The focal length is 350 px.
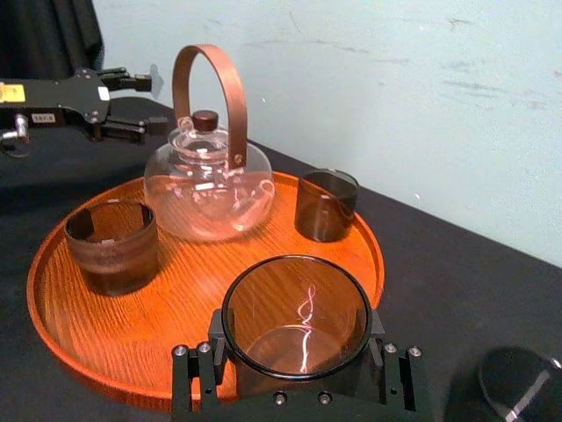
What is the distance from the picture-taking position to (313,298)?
0.198 metres

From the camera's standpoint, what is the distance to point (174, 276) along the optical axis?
12.81 inches

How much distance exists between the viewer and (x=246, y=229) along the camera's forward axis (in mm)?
360

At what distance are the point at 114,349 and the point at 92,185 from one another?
0.935 ft

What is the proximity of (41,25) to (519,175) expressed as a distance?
1044 millimetres

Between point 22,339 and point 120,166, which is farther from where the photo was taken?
point 120,166

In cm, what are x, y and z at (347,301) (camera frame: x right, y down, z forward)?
(3.4, 4.5, 18.4)

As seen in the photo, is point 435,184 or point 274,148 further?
point 274,148

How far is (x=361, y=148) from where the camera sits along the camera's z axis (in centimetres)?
50.4

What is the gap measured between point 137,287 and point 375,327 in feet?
0.726

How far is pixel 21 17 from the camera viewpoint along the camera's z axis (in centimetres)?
82.3

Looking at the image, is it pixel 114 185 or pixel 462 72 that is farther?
pixel 114 185

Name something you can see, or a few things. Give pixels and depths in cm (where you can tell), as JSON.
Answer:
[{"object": "glass", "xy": [296, 311]}, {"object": "tray", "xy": [176, 291], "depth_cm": 31.0}]

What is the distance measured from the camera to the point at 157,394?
215mm

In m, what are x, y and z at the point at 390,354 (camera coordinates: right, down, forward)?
(0.047, 0.060, 0.150)

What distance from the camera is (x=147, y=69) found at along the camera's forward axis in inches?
31.70

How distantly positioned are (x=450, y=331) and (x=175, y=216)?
276 millimetres

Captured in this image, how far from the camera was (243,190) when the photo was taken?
1.130ft
